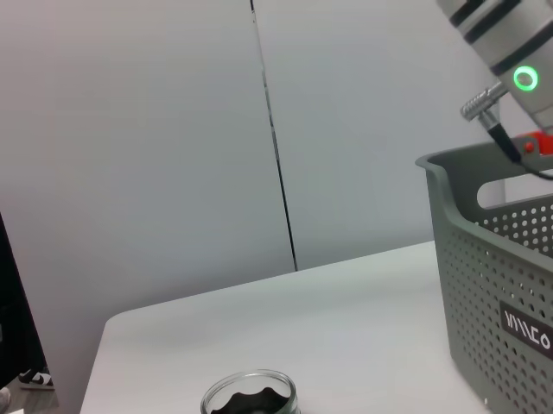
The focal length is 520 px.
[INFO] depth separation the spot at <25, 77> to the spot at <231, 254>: 10.9 cm
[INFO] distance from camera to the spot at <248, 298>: 71.4 cm
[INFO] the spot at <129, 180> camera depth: 75.0 cm
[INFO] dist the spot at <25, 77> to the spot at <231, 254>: 37.3 cm
